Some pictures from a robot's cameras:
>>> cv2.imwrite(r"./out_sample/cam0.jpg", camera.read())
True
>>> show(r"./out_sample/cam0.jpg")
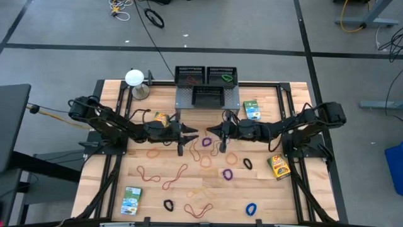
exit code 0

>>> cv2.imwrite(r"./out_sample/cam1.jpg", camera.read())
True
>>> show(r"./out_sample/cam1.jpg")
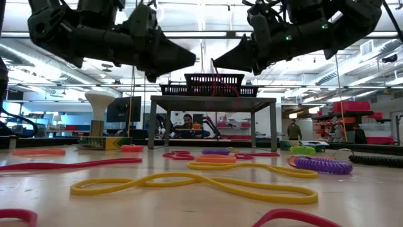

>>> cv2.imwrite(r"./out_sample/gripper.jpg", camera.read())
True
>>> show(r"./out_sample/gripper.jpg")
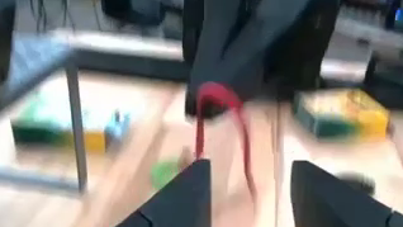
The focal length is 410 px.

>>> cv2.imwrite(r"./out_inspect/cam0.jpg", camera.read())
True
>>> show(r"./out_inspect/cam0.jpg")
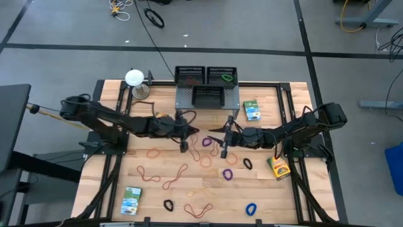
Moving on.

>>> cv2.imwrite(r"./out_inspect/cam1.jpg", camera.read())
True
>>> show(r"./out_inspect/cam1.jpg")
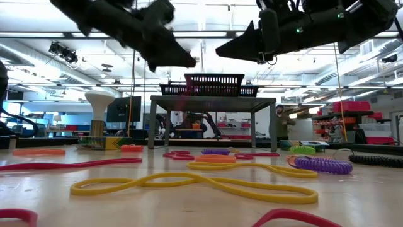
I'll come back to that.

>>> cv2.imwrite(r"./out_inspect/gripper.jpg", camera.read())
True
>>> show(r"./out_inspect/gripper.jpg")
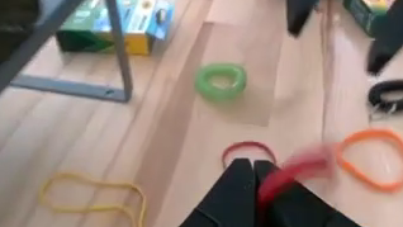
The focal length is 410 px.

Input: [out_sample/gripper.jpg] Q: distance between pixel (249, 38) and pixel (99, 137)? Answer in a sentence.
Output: Pixel (249, 38) and pixel (99, 137) are 11.7 in apart.
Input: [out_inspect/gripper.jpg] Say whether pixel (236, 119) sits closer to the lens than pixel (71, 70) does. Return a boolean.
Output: True
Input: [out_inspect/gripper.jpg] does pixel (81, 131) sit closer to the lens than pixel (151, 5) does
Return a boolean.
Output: True
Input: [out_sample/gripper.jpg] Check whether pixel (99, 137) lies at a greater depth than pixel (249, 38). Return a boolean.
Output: True
